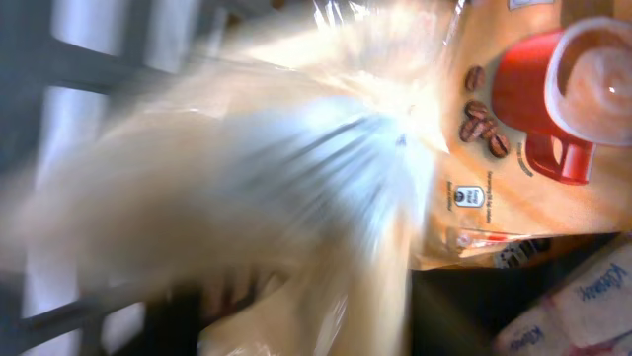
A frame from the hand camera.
1. From the camera, how far is pixel (550, 112) (centimeters)? A rough figure will do. Spell it out.
fourteen centimetres
2. What's the length of the vector from pixel (615, 91) to pixel (525, 125) (centimeters)? A rough figure will do. Spell it out.
three centimetres
3. Is the gap between the camera and pixel (509, 21) smaller than 8 centimetres?
nope
